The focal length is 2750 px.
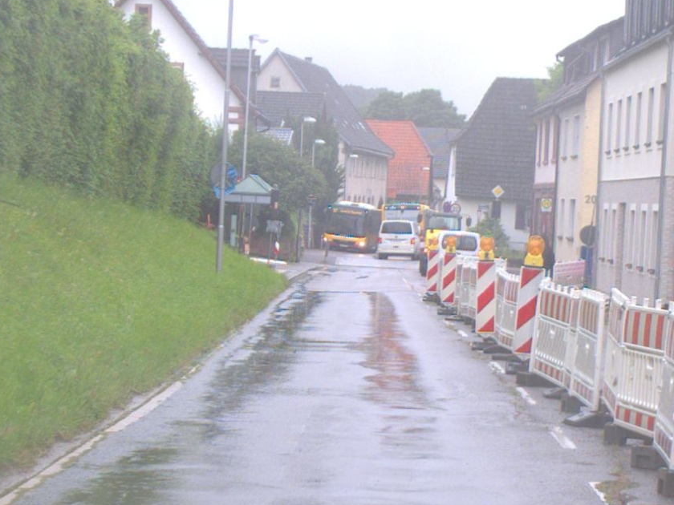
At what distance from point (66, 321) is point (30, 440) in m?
9.30

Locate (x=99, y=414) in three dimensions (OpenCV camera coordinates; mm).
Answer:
(-1801, 1219, 20770)

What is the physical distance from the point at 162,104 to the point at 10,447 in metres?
48.7

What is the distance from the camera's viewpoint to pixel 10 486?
639 inches

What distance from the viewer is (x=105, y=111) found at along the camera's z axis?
54.5 metres

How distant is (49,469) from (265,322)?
93.4ft

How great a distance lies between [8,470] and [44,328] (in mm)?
7785

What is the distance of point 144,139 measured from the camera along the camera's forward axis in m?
64.1

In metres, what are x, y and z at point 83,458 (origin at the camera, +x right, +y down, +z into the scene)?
(-1.82, 1.47, 19.67)

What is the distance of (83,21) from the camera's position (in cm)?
4825

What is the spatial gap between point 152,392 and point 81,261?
802 centimetres

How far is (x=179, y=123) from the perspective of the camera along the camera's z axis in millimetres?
71550

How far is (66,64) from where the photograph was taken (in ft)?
157

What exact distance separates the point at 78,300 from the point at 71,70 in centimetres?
2013

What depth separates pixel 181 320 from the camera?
3472 cm

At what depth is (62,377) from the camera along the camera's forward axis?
854 inches

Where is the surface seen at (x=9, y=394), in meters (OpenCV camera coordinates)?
(-2.28, 0.99, 19.06)

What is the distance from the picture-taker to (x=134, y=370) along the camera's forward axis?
970 inches
